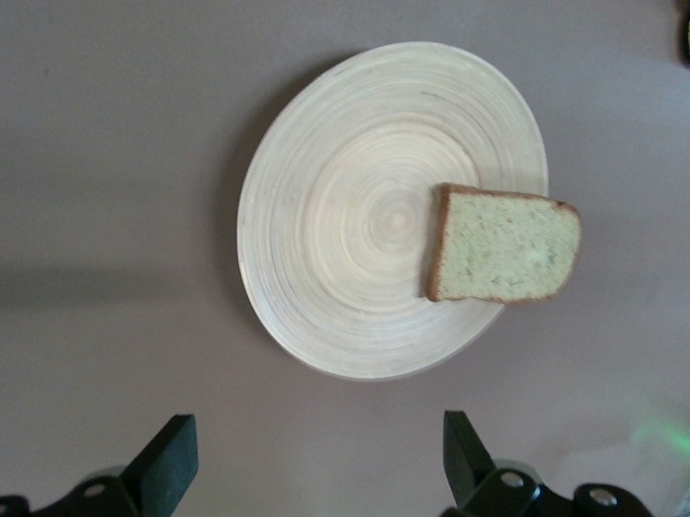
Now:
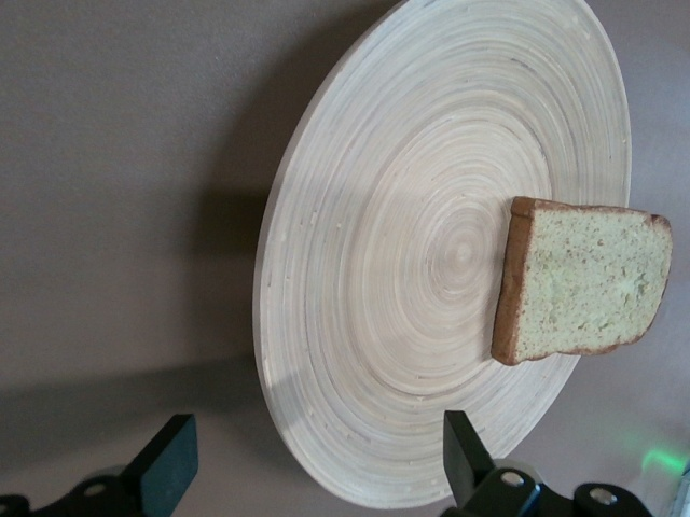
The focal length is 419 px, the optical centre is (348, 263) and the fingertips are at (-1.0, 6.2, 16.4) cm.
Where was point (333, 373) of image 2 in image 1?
[292, 281]
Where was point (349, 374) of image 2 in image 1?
[304, 285]
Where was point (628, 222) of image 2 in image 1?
[534, 206]
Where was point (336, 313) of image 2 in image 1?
[295, 247]
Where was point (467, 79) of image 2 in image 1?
[386, 107]
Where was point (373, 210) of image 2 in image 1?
[320, 188]
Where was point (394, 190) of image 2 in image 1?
[336, 175]
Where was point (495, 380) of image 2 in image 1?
[428, 312]
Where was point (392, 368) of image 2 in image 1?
[339, 288]
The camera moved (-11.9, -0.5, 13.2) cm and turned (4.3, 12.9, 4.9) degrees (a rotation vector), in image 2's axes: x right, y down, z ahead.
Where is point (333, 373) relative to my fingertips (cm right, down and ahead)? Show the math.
Match in image 1: (292, 281)
Lens distortion: small
Without the rotation = (292, 281) rotated by (-4.3, -12.9, -4.9) degrees = (194, 324)
Disparity in x = 194 − 333 = -139 px
Pixels from centre = 194 − 348 = -154 px
Depth = (focal length × move right − pixels from centre × move ahead) / disparity = (419 × (-11.9) − (-154) × 13.2) / (-139) = (-4986.1 − (-2032.8)) / (-139) = -2953.3 / (-139) = 21.2 cm
Right of the camera = (x − centre x) × depth / focal length = (333 − 348) × 21.2 / 419 = -0.8 cm
Down from the camera = (y − centre y) × depth / focal length = (373 − 263) × 21.2 / 419 = 5.6 cm
Offset = (right, down, depth) − fingertips = (-0.8, 5.6, 21.2) − (-1.0, 6.2, 16.4) = (0.2, -0.6, 4.8) cm
Is that point where the fingertips would close? no
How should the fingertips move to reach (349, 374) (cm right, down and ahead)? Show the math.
Match in image 1: (304, 285)
Lens distortion: small
Without the rotation = (304, 285) rotated by (-4.3, -12.9, -4.9) degrees = (208, 327)
Disparity in x = 208 − 349 = -141 px
Pixels from centre = 208 − 348 = -140 px
Depth = (focal length × move right − pixels from centre × move ahead) / disparity = (419 × (-11.9) − (-140) × 13.2) / (-141) = (-4986.1 − (-1848)) / (-141) = -3138.1 / (-141) = 22.3 cm
Right of the camera = (x − centre x) × depth / focal length = (349 − 348) × 22.3 / 419 = 0.1 cm
Down from the camera = (y − centre y) × depth / focal length = (374 − 263) × 22.3 / 419 = 5.9 cm
Offset = (right, down, depth) − fingertips = (0.1, 5.9, 22.3) − (-1.0, 6.2, 16.4) = (1.1, -0.3, 5.9) cm
Is that point where the fingertips would close? no
